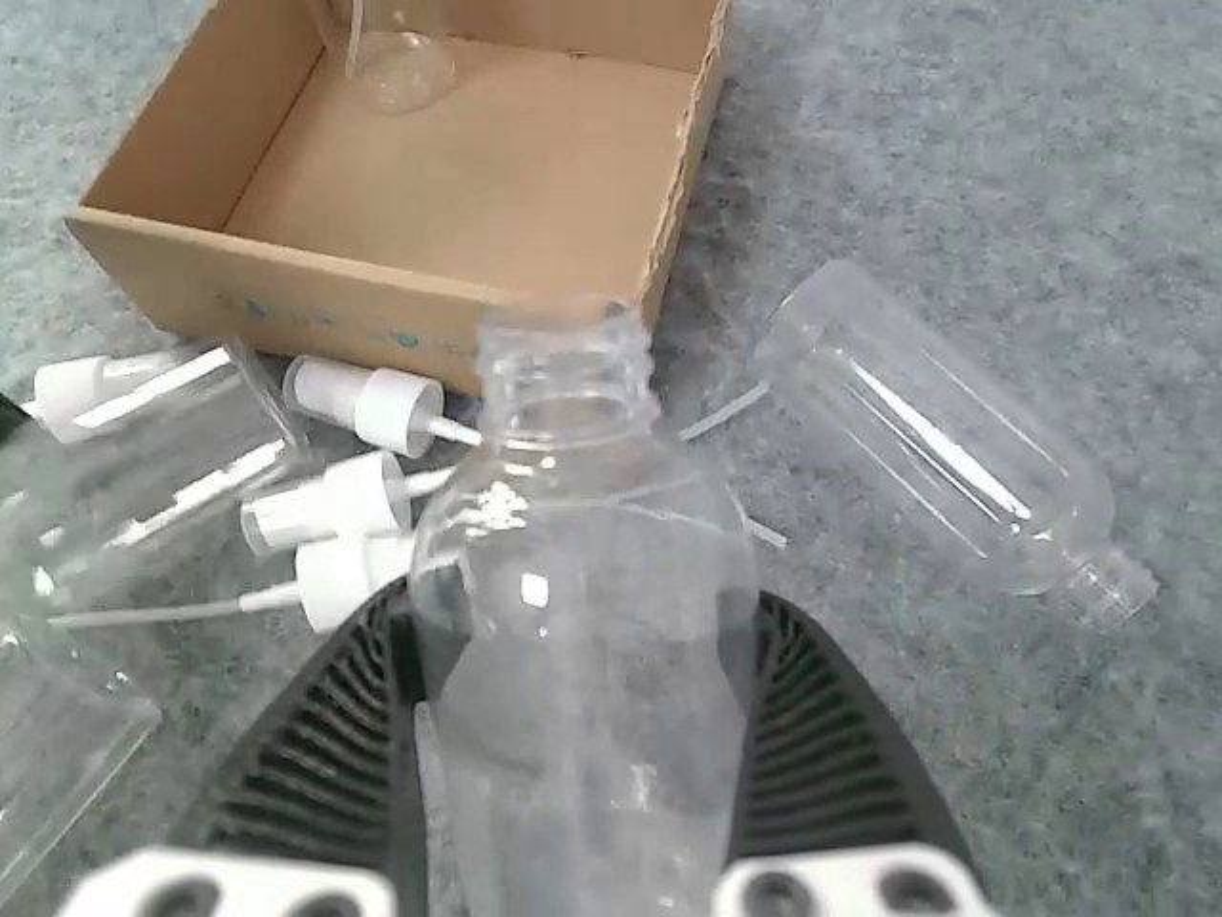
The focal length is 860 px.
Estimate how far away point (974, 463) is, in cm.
25.3
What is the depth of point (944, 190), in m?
0.31
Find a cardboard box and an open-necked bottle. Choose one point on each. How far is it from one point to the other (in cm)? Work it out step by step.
Cardboard box: at (382, 289), depth ~ 21.9 cm
Open-necked bottle: at (573, 495), depth ~ 11.1 cm
Gap in the image plane ~ 7.3 cm
Depth gap = 21.9 - 11.1 = 10.8 cm
Total distance = sqrt(gap in the image plane**2 + depth gap**2) = sqrt(7.3**2 + 10.8**2) = 13.0 cm
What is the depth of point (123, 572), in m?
0.25
